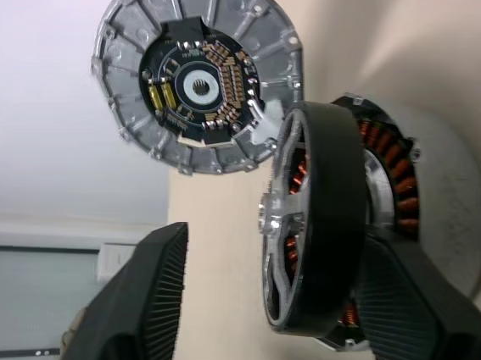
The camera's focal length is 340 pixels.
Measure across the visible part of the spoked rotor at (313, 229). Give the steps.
True size ≈ 6.7 cm
Endpoints: (313, 102), (313, 336)
Size in the image = 336 − 102 = 234 px
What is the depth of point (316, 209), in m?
0.08
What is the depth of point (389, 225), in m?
0.10
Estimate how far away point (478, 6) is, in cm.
10.7
